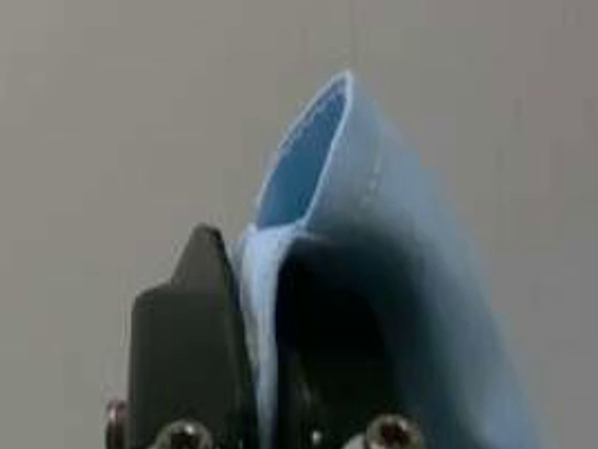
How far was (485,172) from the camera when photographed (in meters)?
0.718

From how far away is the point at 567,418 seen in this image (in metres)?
0.720

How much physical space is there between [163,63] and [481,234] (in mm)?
319

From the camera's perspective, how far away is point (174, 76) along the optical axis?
67.3cm

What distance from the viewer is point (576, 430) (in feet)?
2.365

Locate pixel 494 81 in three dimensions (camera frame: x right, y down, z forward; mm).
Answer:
(176, -98, 718)

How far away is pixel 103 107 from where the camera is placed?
66.5cm

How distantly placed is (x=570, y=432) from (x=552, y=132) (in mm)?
210

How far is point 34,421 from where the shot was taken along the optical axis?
0.643 m

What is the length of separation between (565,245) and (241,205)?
0.995 ft

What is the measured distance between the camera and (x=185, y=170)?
2.208 feet

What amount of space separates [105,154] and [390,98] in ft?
0.881

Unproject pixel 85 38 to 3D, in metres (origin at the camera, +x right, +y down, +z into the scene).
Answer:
(-0.201, -0.131, 0.662)

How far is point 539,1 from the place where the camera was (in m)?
0.725

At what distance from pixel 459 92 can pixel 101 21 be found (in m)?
0.338

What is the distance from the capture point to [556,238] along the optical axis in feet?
2.376

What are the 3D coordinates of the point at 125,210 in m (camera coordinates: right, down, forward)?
(-0.164, -0.011, 0.664)
